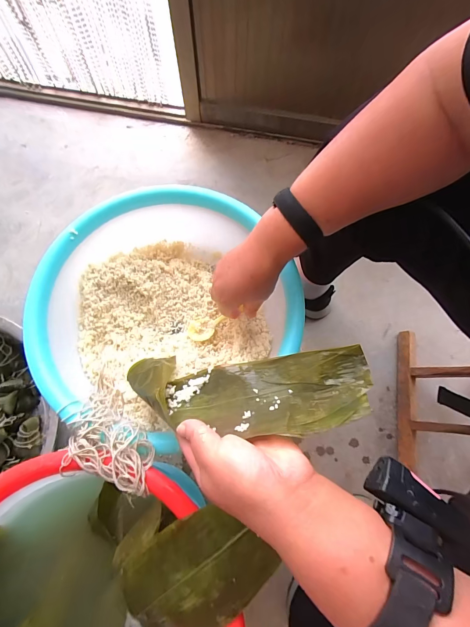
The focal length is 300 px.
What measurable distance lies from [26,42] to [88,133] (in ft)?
0.95

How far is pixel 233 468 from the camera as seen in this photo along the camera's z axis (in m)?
0.22

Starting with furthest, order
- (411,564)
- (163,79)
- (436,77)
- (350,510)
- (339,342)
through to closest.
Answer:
1. (163,79)
2. (339,342)
3. (436,77)
4. (350,510)
5. (411,564)

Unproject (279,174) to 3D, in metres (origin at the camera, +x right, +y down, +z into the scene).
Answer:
(0.128, -0.398, 0.868)

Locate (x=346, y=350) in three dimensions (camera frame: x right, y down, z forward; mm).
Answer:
(99, 33, 269)

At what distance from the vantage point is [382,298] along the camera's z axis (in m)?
0.78

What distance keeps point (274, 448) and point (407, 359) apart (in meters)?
0.60

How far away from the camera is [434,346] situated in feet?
2.50

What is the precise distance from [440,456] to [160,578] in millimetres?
661

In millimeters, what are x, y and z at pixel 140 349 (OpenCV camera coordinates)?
(-151, 58, 483)

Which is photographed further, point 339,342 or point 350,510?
point 339,342

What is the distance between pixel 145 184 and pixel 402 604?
993mm

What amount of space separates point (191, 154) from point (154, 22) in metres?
0.30

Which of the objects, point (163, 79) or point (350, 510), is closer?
point (350, 510)

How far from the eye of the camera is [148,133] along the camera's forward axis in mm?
931

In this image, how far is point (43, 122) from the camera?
0.97 m

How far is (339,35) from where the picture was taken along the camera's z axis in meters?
0.78

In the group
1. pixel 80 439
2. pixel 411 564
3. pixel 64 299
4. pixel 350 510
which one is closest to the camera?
pixel 411 564

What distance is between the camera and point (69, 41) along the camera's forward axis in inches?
33.59

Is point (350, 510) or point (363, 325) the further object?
point (363, 325)

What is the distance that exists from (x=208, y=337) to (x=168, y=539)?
26.0 centimetres

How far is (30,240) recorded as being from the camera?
855 mm

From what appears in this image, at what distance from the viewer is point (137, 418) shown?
0.39m
